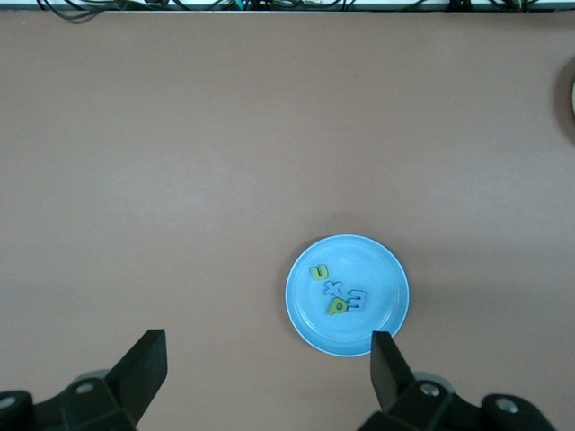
For this image, determine the depth of the spot at pixel (x=111, y=385). It's roughly 0.113m from the lens.
Which is closest to the camera between the spot at pixel (x=142, y=312) and the spot at pixel (x=57, y=401)? The spot at pixel (x=57, y=401) is in front.
Where along the depth axis is the spot at pixel (x=92, y=171), counting from the camera? About 0.601m.
